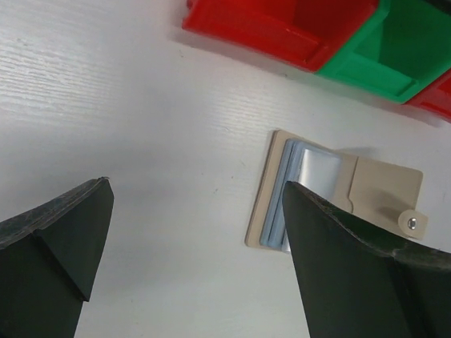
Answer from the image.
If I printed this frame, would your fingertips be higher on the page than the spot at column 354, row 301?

yes

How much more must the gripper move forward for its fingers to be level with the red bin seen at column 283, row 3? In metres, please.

0.200

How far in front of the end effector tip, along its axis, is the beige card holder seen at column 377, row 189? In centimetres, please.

9.7

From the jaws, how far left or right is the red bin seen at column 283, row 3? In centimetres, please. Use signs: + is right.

+6.7

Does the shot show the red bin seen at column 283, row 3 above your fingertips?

yes

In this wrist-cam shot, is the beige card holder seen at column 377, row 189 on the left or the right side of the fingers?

right

